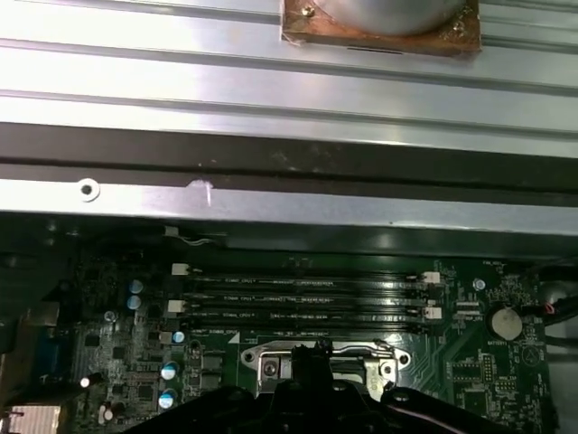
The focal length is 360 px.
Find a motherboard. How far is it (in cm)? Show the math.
Position in the image: (169, 332)
Edges: (74, 339), (544, 340)
Size in pixels = √((544 − 74)² + (340 − 339)²) = 470 px
Physical size ≈ 29.4 cm
Distance = focal length × physical size / size in pixels = 360 × 29.4 / 470 = 22.5 cm
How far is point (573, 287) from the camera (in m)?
0.256
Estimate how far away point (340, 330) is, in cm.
22.0
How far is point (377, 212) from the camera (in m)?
0.079
